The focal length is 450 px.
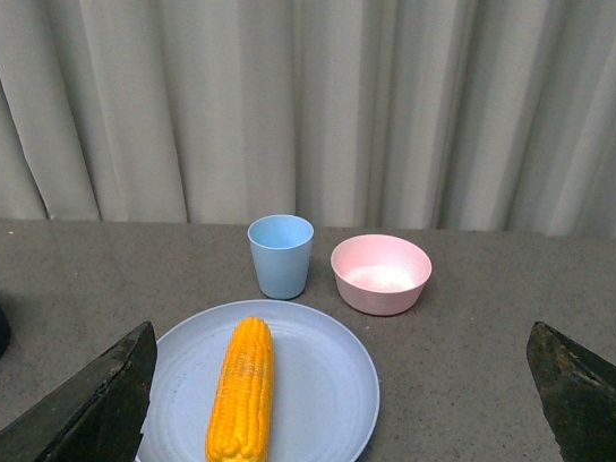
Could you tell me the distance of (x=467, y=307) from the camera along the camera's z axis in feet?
1.794

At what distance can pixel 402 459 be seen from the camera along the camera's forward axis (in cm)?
37.5

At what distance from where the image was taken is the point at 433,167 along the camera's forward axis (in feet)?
2.178

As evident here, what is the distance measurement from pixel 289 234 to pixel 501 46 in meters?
0.368

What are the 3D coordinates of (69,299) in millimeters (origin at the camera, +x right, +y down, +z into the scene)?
(-298, 86, 553)

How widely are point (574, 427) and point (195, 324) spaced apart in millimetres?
430

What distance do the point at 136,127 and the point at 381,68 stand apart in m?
0.348

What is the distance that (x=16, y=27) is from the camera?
548 millimetres

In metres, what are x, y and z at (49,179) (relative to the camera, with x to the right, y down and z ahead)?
(-0.394, -0.079, 0.673)

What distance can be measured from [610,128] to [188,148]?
59.4 cm

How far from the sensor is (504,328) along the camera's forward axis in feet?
1.686

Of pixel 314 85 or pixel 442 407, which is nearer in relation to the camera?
pixel 442 407

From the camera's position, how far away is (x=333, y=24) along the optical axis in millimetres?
570

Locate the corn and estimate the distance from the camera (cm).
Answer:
(241, 394), 36.6 cm

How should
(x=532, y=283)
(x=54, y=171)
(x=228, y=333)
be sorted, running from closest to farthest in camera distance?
(x=228, y=333) → (x=532, y=283) → (x=54, y=171)

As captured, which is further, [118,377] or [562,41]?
[562,41]

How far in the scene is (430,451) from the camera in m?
0.383

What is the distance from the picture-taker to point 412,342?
19.46 inches
